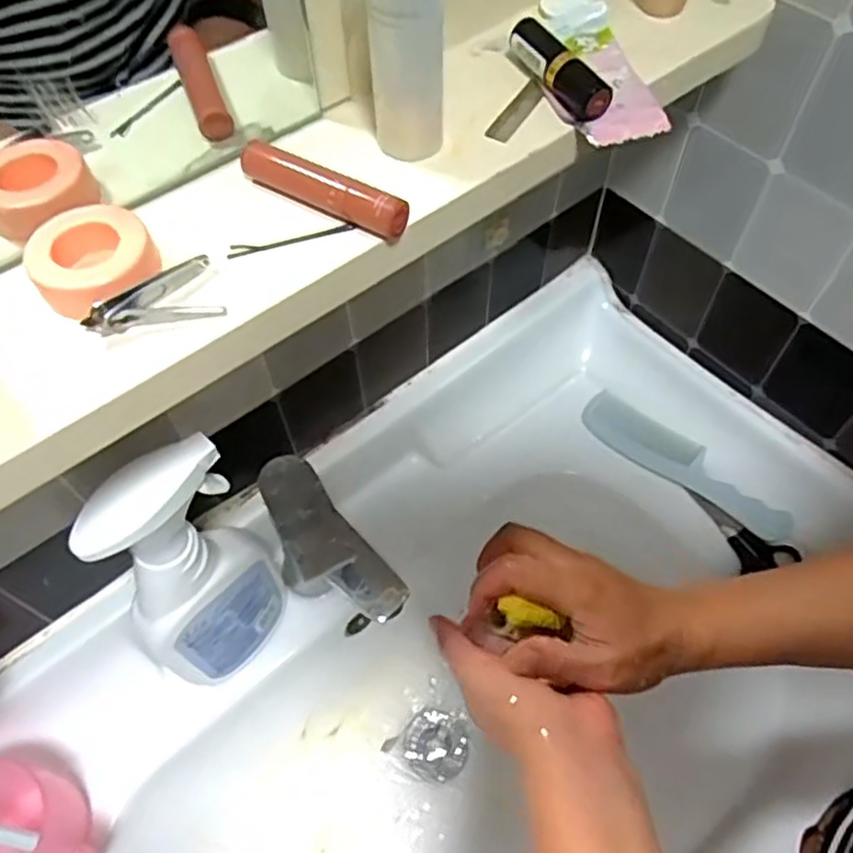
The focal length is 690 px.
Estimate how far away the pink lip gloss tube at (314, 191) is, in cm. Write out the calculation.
Opposite edges: (242, 152), (407, 226)
Real size ≈ 8.4 cm
Apparent size = √((407 - 242)² + (226 - 152)²) = 181 px
Distance from the camera = focal length × real size / apparent size = 690 × 8.4 / 181 = 32.0 cm
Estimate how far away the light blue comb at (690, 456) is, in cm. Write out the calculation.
Opposite edges: (585, 406), (793, 529)
Real size ≈ 23.2 cm
Apparent size = √((793 - 585)² + (529 - 406)²) = 242 px
Distance from the camera = focal length × real size / apparent size = 690 × 23.2 / 242 = 66.1 cm
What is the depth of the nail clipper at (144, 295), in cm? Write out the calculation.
Opposite edges: (89, 311), (205, 271)
Real size ≈ 5.2 cm
Apparent size = √((205 - 89)² + (311 - 271)²) = 123 px
Distance from the camera = focal length × real size / apparent size = 690 × 5.2 / 123 = 29.2 cm
